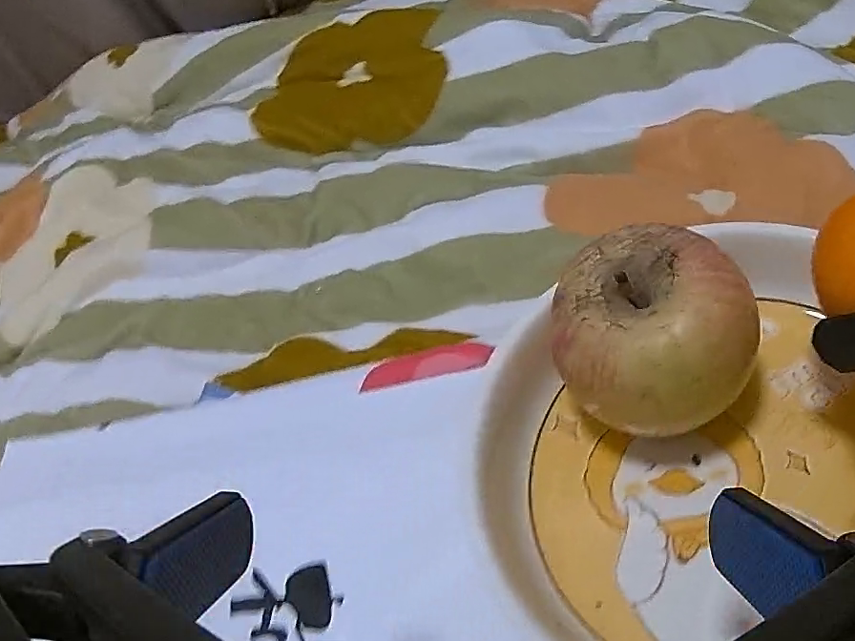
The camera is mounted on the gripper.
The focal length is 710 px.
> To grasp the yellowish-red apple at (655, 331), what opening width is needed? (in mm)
69 mm
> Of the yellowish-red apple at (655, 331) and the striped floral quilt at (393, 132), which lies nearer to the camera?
the yellowish-red apple
